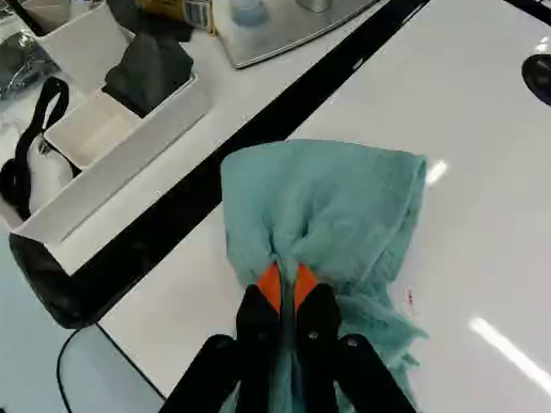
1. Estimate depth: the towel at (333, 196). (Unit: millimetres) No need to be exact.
194
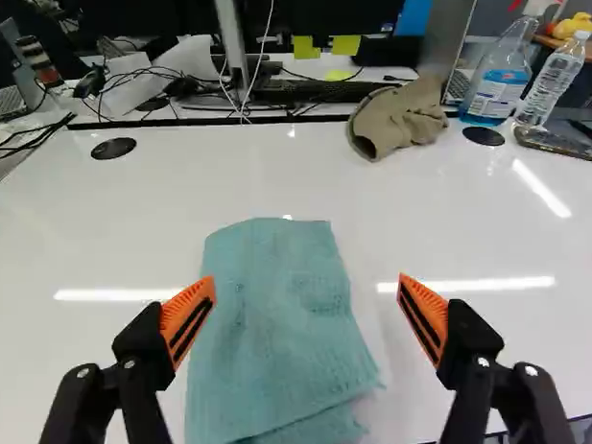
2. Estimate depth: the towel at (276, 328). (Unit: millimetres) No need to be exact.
213
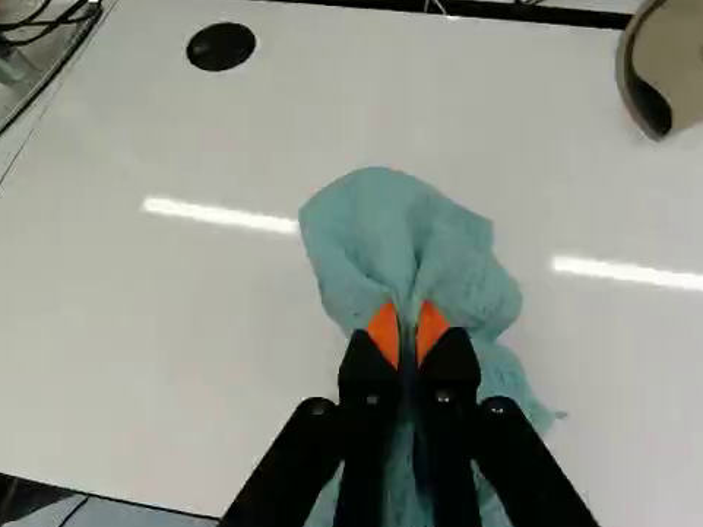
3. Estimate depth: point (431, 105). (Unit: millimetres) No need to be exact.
400
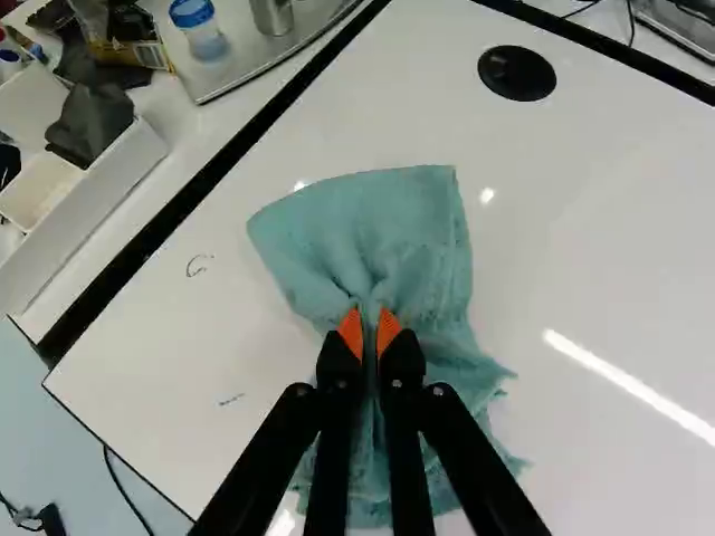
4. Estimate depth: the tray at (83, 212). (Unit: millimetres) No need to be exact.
272
